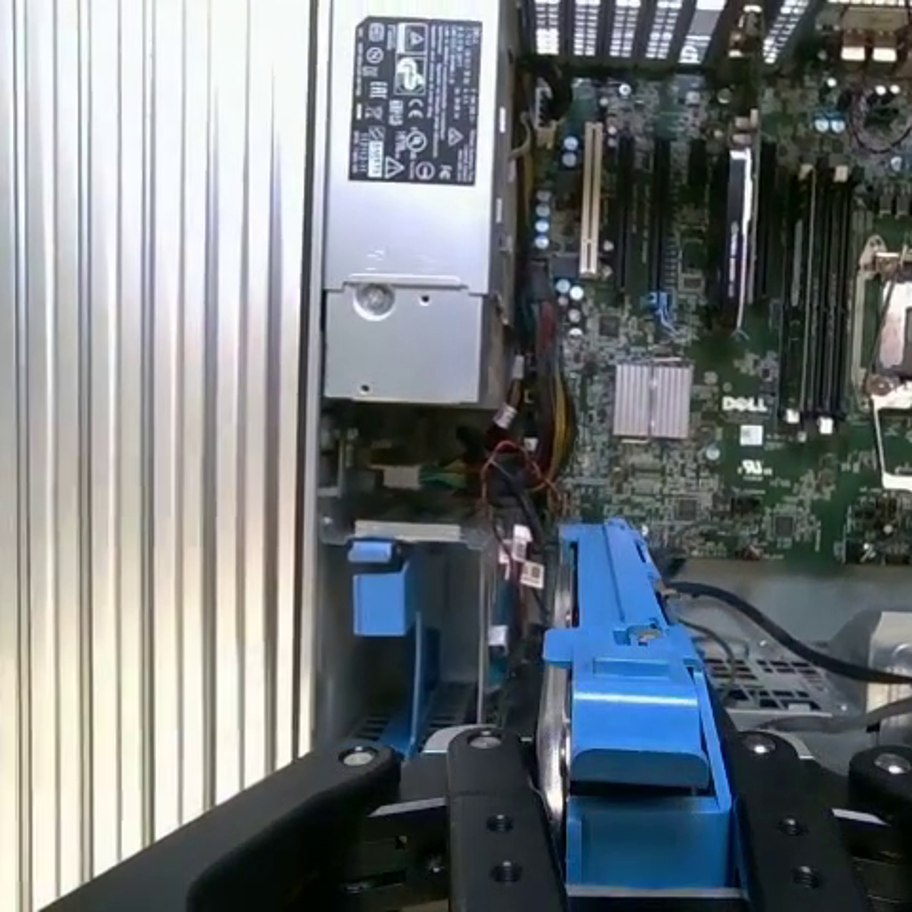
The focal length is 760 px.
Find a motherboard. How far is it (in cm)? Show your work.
Pixel: (806, 270)
Endpoints: (792, 560), (810, 61)
Size in pixels = sqrt((810 - 792)^2 + (560 - 61)^2) = 499 px
Actual size ≈ 29.7 cm
Depth = focal length * actual size / size in pixels = 760 * 29.7 / 499 = 45.2 cm
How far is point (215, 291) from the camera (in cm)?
46.8
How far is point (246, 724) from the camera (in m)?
0.488
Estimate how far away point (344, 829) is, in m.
0.094
